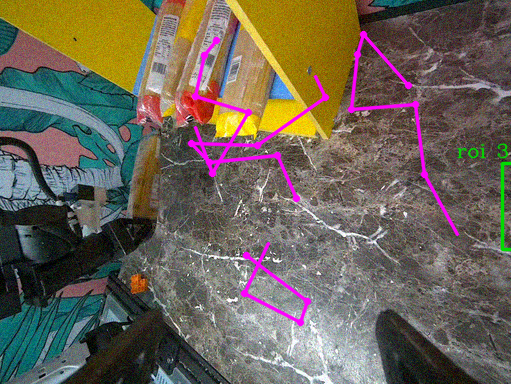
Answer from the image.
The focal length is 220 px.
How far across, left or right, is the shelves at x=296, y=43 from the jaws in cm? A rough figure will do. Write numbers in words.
three centimetres to the right
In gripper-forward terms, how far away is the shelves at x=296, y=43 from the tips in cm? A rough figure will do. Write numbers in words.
twenty-four centimetres
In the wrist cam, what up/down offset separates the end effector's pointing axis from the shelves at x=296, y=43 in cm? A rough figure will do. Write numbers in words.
thirteen centimetres up
